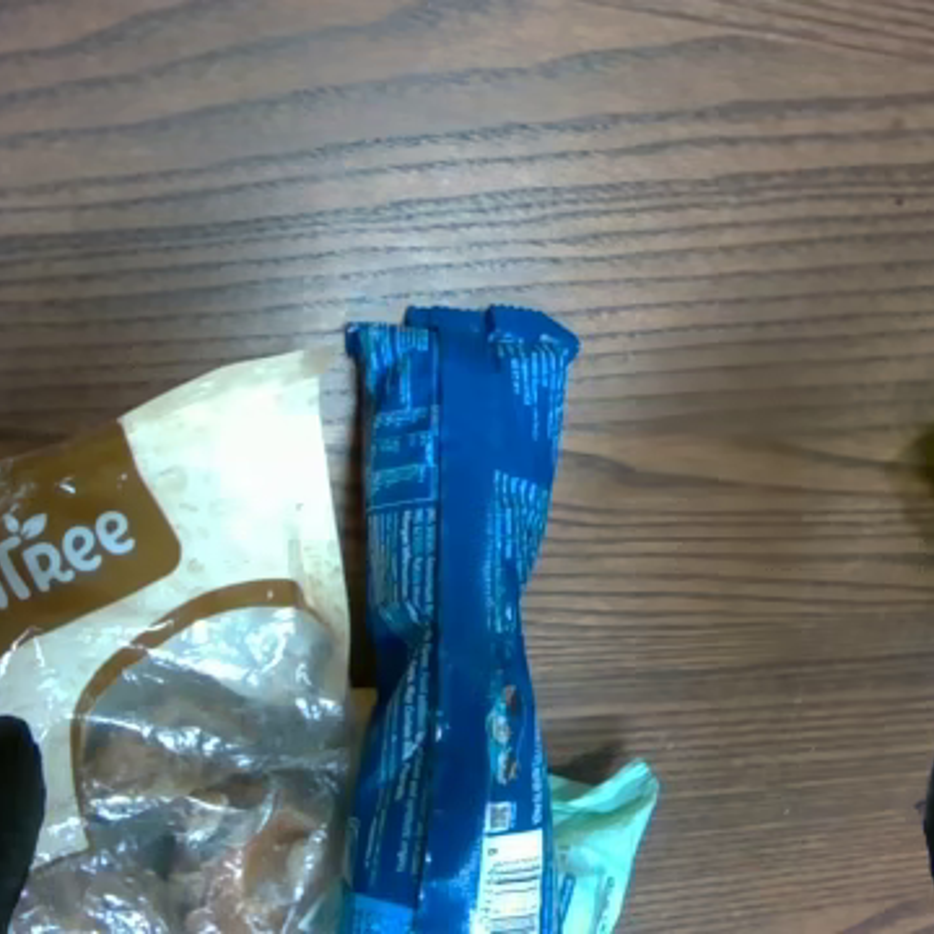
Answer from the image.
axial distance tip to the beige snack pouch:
7.9 cm
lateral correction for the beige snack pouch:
left
